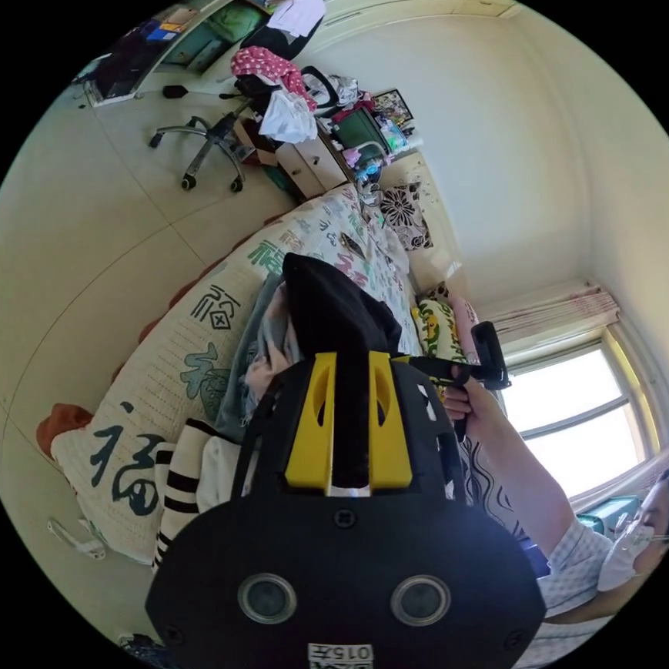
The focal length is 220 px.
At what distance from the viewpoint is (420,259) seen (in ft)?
6.17

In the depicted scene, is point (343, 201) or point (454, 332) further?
point (454, 332)

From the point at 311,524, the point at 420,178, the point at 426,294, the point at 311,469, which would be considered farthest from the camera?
the point at 426,294

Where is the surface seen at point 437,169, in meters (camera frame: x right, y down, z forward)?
(0.864, -1.470, 1.440)

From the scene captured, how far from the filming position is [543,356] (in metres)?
1.53

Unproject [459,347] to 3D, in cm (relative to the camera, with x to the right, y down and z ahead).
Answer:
(98.8, 9.3, 151.7)

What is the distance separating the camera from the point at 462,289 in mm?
2045

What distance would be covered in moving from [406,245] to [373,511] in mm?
1929

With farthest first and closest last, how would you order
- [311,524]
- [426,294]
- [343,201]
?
1. [426,294]
2. [343,201]
3. [311,524]

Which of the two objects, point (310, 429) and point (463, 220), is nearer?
point (310, 429)

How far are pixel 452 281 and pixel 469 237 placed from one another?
19.31 inches

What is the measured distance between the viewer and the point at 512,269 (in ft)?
5.86

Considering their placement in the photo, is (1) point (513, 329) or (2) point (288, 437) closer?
(2) point (288, 437)

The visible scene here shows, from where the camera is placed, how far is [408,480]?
0.06 m

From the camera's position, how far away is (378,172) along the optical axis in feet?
4.70

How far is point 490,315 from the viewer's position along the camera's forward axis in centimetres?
196.6

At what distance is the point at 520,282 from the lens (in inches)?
72.02

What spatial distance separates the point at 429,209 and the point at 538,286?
162.0 centimetres

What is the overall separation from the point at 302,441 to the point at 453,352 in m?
1.64

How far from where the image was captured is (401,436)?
7.0cm

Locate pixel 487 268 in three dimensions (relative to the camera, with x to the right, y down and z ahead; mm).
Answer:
(1611, -736, 1878)

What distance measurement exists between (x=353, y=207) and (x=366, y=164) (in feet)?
1.94

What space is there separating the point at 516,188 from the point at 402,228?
1.26 meters
